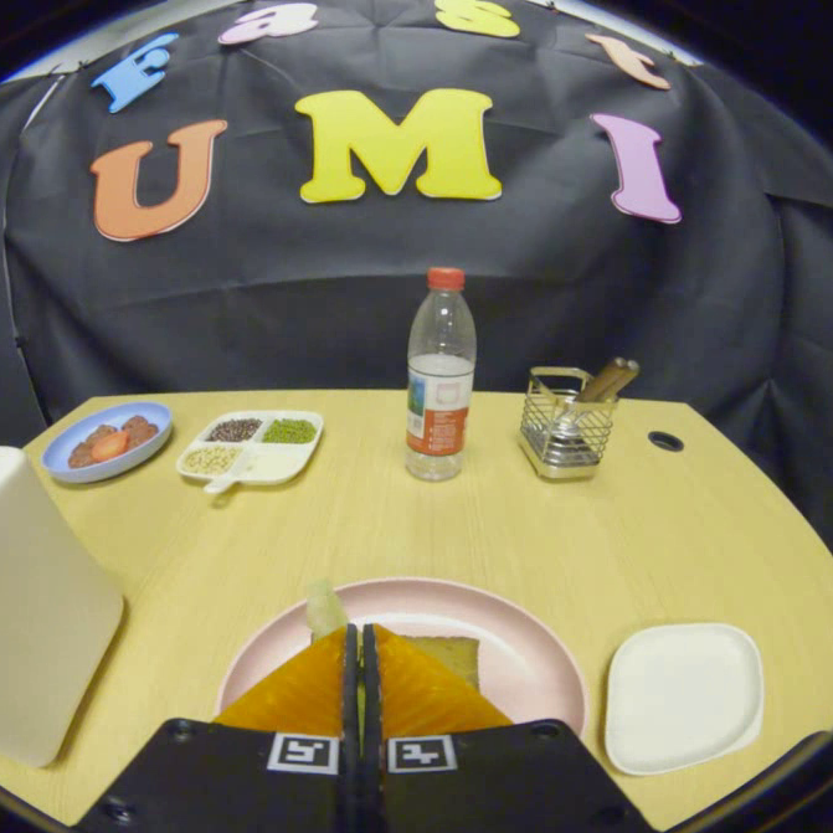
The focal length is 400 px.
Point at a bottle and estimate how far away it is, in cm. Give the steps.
Pixel: (441, 355)
Edge pixels: (408, 373), (473, 374)
Apparent size = √((473 - 408)² + (374 - 373)²) = 65 px
True size ≈ 6.1 cm
Depth = focal length · true size / apparent size = 400 · 6.1 / 65 = 37.5 cm
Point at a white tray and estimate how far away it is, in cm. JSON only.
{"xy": [274, 461], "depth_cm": 44.7}
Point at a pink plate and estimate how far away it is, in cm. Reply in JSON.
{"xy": [529, 672], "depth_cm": 20.8}
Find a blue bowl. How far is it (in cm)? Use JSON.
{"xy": [143, 407], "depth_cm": 55.6}
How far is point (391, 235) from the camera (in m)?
0.617
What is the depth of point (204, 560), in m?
0.320
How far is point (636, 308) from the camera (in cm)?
63.3
